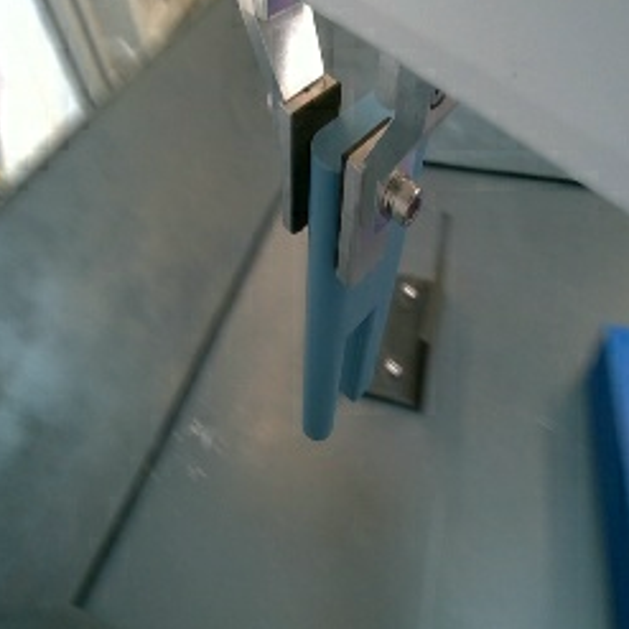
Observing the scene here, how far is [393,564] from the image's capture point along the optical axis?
0.296 metres

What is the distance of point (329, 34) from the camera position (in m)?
0.588

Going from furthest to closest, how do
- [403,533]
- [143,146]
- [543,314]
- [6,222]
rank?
[143,146]
[543,314]
[6,222]
[403,533]

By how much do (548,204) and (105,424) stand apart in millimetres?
506

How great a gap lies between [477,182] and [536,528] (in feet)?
1.081

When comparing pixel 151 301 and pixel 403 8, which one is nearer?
pixel 403 8

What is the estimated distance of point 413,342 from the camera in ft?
1.270

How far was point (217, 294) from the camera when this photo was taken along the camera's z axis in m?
0.443

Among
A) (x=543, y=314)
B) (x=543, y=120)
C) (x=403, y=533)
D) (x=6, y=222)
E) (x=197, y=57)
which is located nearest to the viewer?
(x=543, y=120)

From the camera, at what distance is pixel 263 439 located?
36.3 centimetres

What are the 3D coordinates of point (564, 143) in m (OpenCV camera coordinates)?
(0.039, -0.020, 0.063)

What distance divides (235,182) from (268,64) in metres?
0.403

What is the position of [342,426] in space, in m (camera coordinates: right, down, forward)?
(0.025, 0.075, 0.359)

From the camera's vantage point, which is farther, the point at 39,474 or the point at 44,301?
the point at 44,301

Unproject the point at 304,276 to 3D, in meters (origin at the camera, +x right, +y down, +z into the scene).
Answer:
(-0.012, -0.033, 0.465)

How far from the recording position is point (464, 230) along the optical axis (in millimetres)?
468

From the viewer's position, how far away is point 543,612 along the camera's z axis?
10.58 inches

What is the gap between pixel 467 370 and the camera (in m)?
0.372

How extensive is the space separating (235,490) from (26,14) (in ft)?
1.460

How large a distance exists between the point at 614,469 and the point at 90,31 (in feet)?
1.981

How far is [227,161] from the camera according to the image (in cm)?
50.5

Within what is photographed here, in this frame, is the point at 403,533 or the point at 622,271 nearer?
the point at 403,533

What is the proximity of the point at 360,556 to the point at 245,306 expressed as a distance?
23.6cm
